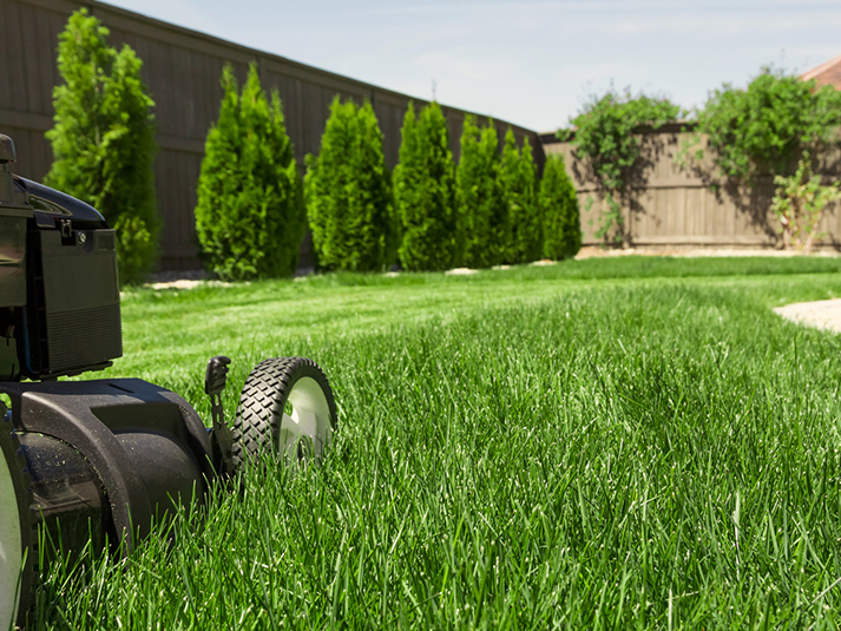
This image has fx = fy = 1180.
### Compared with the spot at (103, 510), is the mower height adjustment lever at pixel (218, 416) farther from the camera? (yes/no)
yes

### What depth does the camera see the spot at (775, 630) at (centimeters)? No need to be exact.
Roughly 111 cm from the viewpoint.

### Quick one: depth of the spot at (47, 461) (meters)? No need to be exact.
The depth is 1.34 m.

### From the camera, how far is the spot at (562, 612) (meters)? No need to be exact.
The spot at (562, 612) sits about 1.17 m away.

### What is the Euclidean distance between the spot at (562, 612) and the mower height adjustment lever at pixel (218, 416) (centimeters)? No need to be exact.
Just about 61 cm.

